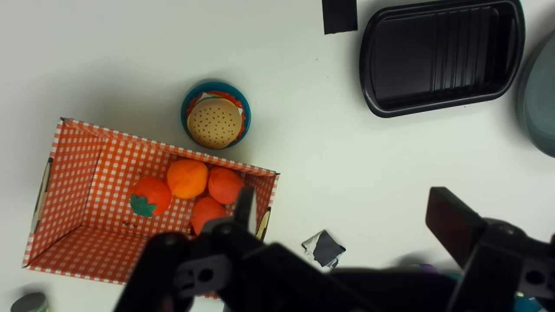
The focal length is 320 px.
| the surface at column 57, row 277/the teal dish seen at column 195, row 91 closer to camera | the teal dish seen at column 195, row 91 |
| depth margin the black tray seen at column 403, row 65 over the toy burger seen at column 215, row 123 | 85 mm |
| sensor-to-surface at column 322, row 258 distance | 584 mm |
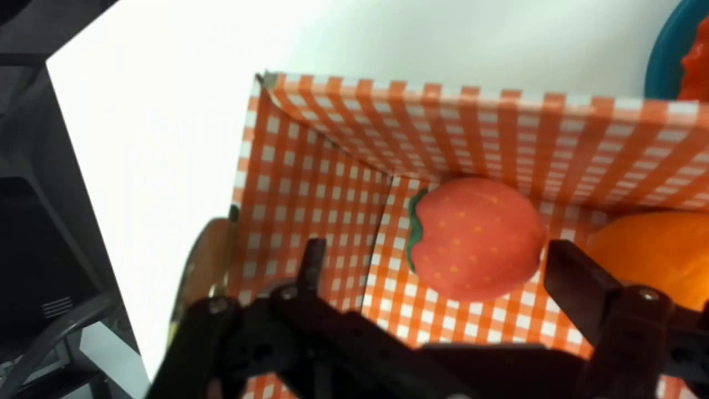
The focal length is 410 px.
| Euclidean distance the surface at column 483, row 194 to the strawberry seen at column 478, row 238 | 18 mm |
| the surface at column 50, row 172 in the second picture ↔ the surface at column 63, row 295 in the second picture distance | 1006 mm |
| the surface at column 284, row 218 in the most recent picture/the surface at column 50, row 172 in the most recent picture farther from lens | the surface at column 50, row 172 in the most recent picture |
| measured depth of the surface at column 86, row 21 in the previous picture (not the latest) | 410 mm |
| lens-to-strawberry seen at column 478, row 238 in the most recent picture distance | 160 mm |
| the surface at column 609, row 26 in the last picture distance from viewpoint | 177 mm |
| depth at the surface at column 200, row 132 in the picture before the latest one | 407 mm |
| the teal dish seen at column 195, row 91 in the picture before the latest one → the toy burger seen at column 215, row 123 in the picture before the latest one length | 78 mm |
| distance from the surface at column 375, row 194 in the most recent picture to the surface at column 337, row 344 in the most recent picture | 139 mm |
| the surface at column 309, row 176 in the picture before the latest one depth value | 532 mm |
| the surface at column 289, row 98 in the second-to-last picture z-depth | 483 mm |
